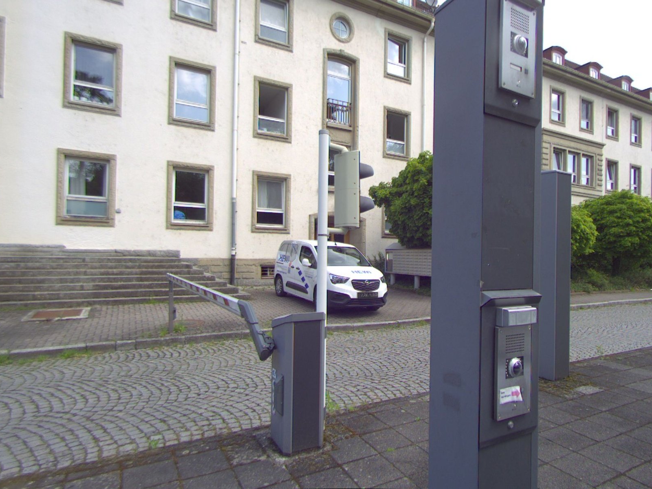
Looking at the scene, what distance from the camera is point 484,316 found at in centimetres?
1081

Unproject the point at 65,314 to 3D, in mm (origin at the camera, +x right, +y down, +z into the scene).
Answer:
(-5537, 1433, 8923)

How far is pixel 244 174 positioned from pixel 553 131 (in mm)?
14829

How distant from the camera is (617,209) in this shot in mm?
17421

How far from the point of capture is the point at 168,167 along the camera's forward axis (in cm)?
1417

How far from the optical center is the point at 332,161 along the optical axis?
10.3 feet

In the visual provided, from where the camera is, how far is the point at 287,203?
1603cm

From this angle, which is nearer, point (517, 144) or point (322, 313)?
point (517, 144)

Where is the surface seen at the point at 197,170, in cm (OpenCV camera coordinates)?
(-460, -257, 1483)

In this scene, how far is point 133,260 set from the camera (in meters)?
11.9

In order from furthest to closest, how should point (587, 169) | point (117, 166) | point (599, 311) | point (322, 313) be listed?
point (587, 169) → point (117, 166) → point (599, 311) → point (322, 313)

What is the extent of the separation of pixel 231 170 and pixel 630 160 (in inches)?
1111

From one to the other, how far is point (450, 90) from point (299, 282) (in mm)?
9965

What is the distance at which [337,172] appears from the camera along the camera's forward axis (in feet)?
10.3

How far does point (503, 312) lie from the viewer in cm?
1137

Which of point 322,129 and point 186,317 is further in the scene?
point 186,317

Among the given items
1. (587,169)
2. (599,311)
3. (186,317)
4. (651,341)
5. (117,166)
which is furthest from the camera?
(587,169)

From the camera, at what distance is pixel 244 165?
1534 cm

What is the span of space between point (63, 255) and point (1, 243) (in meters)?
2.47

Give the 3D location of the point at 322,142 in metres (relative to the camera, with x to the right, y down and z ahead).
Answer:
(-0.02, -0.74, 3.05)

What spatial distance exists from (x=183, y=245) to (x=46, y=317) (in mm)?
5963

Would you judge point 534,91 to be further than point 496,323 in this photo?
No

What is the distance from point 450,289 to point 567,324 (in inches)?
222
